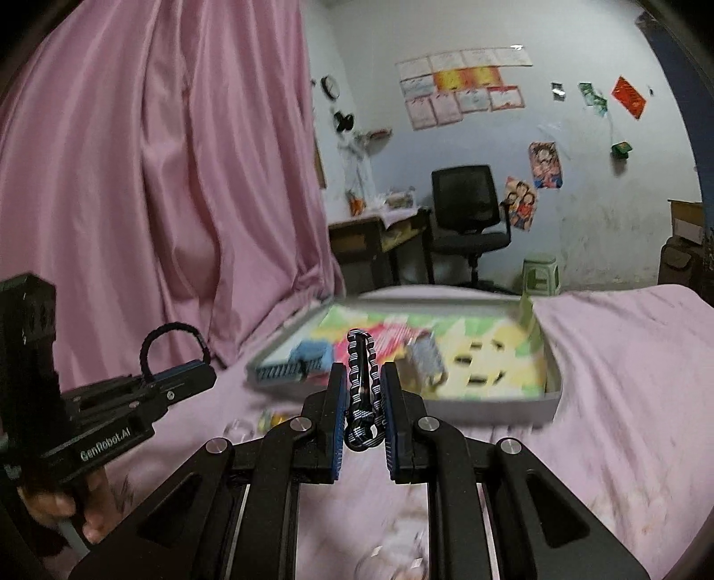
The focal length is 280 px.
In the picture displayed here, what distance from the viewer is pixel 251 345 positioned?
0.749 m

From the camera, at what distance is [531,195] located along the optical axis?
1.658 meters

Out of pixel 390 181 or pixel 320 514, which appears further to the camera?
pixel 390 181

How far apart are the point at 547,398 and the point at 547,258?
6.246ft

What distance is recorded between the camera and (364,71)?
69.80 inches

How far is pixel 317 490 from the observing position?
0.163 meters

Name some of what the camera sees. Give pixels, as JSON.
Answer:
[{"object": "black-and-white patterned bracelet", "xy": [363, 388]}]

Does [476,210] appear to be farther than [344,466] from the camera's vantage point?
Yes

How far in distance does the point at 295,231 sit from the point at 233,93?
1.993ft

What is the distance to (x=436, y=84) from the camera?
1.618m

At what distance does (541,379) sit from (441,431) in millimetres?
245

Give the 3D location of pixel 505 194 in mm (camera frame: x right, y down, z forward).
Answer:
(1098, -800, 1745)

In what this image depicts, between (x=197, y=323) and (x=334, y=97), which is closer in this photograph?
(x=197, y=323)

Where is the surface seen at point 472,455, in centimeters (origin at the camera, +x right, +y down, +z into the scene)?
(3.2, 4.4, 6.4)

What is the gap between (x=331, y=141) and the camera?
61.02 inches

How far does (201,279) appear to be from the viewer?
587 millimetres

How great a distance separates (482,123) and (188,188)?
2036 mm

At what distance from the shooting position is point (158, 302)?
0.454m
